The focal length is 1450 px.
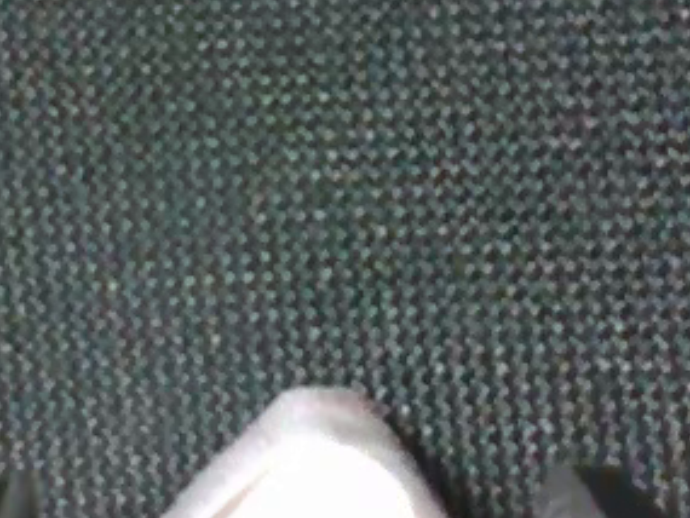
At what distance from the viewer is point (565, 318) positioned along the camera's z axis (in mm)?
138

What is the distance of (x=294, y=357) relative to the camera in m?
0.139

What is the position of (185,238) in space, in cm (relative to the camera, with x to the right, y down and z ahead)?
(-1.5, -0.2, 14.0)

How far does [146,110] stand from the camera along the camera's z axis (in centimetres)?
14.0

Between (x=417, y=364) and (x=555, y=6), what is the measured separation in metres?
0.036

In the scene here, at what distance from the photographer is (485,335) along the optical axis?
5.46 inches

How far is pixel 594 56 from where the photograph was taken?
0.138 meters

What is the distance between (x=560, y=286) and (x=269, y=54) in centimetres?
3.5

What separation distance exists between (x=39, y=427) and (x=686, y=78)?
69 millimetres

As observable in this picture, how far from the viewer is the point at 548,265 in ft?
0.454

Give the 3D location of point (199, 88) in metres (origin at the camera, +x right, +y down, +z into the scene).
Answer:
(-0.014, -0.016, 0.140)

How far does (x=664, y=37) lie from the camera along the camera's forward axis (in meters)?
0.138

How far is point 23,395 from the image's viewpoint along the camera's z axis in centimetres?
14.1

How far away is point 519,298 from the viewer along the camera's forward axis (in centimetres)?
13.9

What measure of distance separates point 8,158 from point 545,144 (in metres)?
0.052

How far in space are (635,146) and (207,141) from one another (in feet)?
0.132

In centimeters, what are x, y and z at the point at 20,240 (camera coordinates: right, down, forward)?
(-3.2, -0.2, 14.1)
